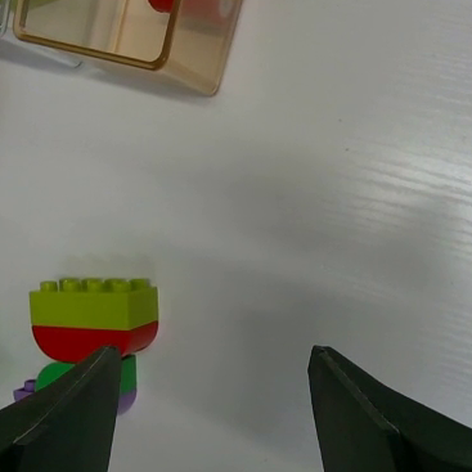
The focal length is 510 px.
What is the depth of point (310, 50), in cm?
23.9
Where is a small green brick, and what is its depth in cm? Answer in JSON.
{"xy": [75, 304], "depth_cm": 26.7}
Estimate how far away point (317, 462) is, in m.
0.26
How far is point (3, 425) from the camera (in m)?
0.09
